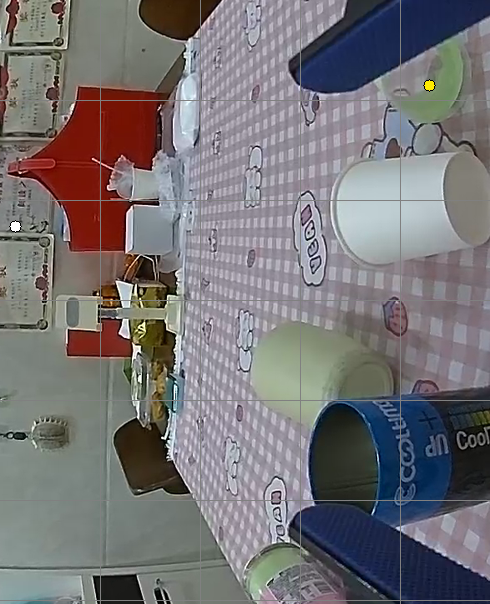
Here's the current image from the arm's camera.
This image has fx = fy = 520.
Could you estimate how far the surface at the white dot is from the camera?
about 131.7 cm
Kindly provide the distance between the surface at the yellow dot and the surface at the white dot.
about 125.9 cm
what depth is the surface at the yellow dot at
about 31.5 cm
